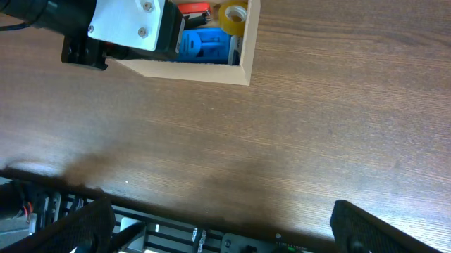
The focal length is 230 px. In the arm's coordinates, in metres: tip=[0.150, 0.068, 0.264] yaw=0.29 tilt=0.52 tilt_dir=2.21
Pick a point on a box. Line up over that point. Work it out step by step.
Box: at (213, 73)
Spot straight below the gripper: (257, 157)
Offset right in the picture ≈ -0.058 m
Offset up in the picture ≈ 0.122 m
Picture right, in the arm's axes = (cos(yaw), sin(yaw)) = (cos(0.29), sin(0.29)) = (0.958, 0.286)
Picture up, in the arm's axes = (-sin(yaw), cos(yaw)) = (-0.286, 0.958)
Move = offset right * picture right + offset up * picture up = -0.058 * (0.958, 0.286) + 0.122 * (-0.286, 0.958) = (-0.090, 0.100) m
Goal = tip + move = (0.150, 0.068) + (-0.090, 0.100) = (0.060, 0.168) m
Length of the move = sqrt((-0.090)^2 + 0.100^2) = 0.135 m
Lined up before the move (within 0.02 m)? 0.135 >= 0.02, so no
